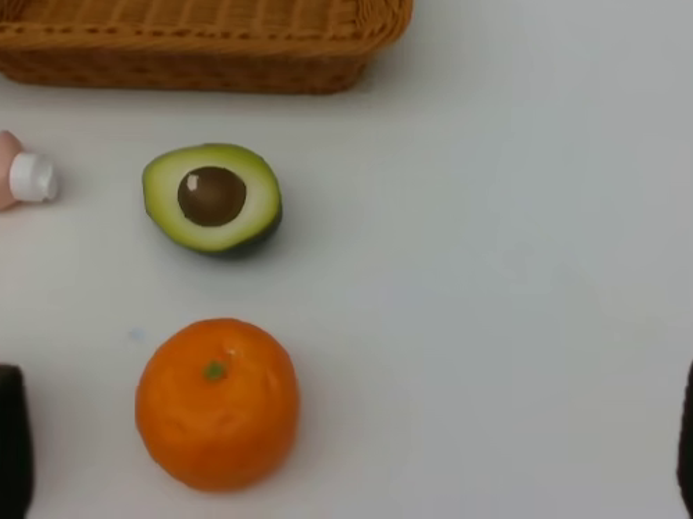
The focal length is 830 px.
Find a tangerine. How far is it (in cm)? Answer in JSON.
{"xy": [218, 400], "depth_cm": 34.7}
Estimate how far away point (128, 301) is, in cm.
44.2
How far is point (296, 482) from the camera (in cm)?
37.7
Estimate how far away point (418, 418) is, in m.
0.394
